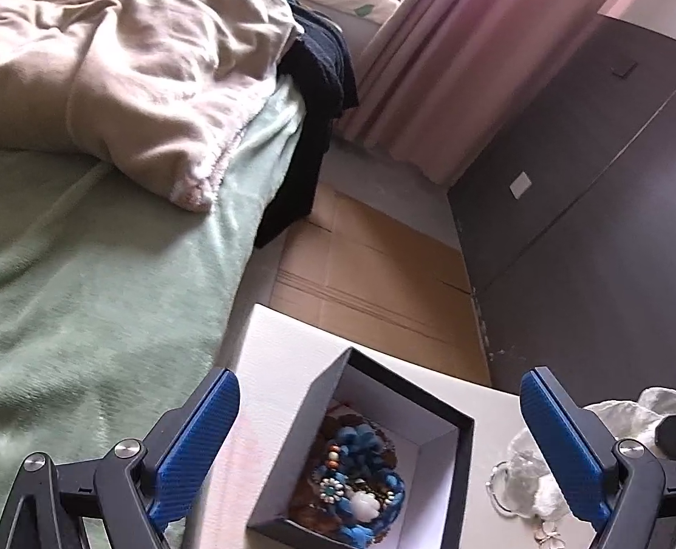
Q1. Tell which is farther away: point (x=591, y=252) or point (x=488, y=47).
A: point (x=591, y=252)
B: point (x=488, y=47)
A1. B

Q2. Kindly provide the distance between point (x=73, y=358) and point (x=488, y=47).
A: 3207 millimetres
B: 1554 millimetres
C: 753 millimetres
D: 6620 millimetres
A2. B

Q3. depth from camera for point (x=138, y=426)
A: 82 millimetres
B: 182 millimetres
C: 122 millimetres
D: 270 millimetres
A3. B

